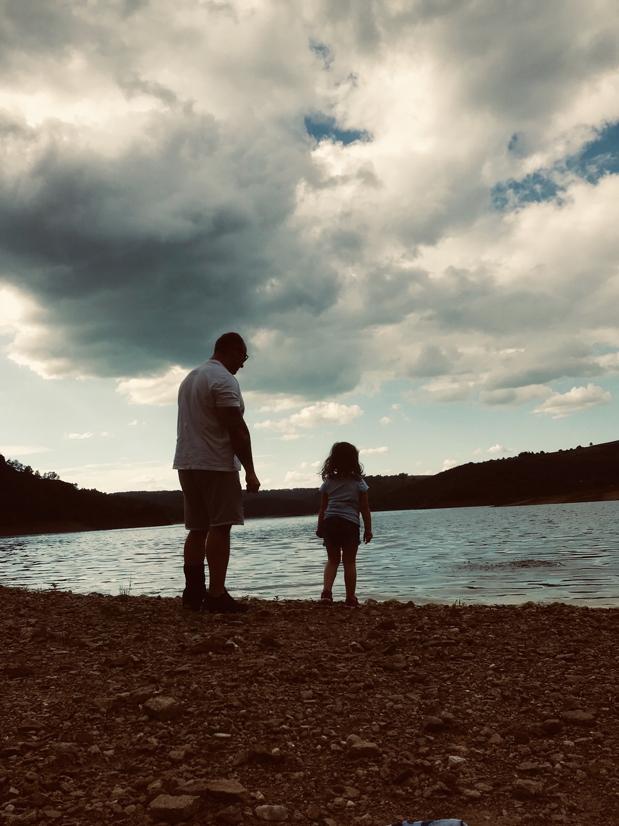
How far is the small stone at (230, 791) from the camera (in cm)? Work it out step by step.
Opposite edges: (206, 790), (248, 791)
Actual size ≈ 18.7 cm
Apparent size = √((248 - 206)² + (791 - 790)²) = 42 px
Focal length ≈ 600 px
Depth = focal length · actual size / apparent size = 600 · 18.7 / 42 = 267.1 cm
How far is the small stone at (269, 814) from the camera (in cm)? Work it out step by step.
Opposite edges: (254, 812), (288, 813)
Actual size ≈ 14.1 cm
Apparent size = √((288 - 254)² + (813 - 812)²) = 34 px
Depth = focal length · actual size / apparent size = 600 · 14.1 / 34 = 248.8 cm
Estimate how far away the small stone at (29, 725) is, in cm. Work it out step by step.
Opposite edges: (18, 726), (44, 726)
Actual size ≈ 14.6 cm
Apparent size = 44 - 18 = 26 px
Depth = focal length · actual size / apparent size = 600 · 14.6 / 26 = 336.9 cm
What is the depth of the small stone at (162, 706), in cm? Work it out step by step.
Opposite edges: (143, 711), (180, 705)
Actual size ≈ 21.4 cm
Apparent size = √((180 - 143)² + (711 - 705)²) = 37 px
Depth = focal length · actual size / apparent size = 600 · 21.4 / 37 = 347.0 cm
